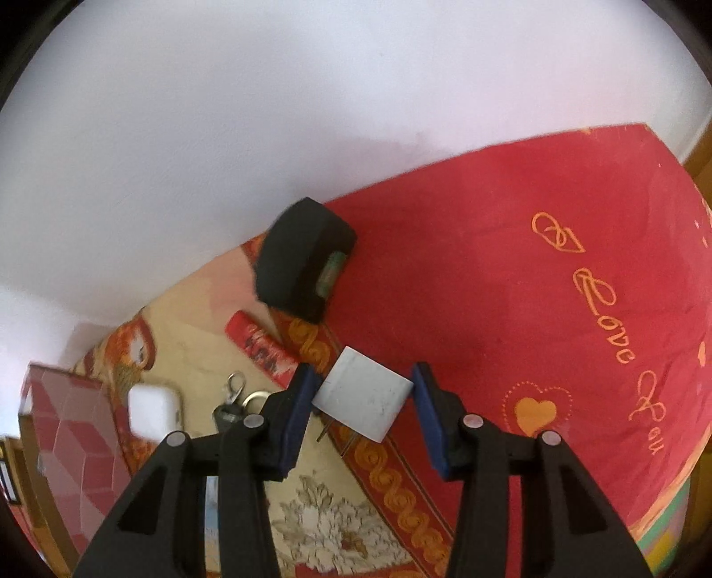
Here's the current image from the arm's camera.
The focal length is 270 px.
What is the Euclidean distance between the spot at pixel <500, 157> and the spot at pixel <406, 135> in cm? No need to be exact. The distance from the spot at pixel <500, 157> to the spot at pixel <406, 135> is 10 cm.
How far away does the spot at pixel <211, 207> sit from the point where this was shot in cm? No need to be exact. By my estimate, the spot at pixel <211, 207> is 18 cm from the camera.
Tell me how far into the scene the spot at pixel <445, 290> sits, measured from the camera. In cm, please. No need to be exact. The estimated depth of the spot at pixel <445, 290> from the camera is 18 cm.
